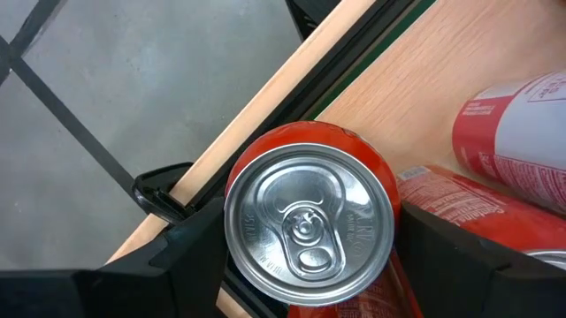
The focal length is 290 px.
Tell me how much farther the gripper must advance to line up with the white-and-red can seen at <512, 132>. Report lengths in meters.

approximately 0.026 meters

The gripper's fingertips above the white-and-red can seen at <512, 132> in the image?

no

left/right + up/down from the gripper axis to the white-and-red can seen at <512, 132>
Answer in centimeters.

9.0 centimeters to the right, then 2.4 centimeters up

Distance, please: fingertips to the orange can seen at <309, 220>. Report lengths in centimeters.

approximately 2.2 centimeters

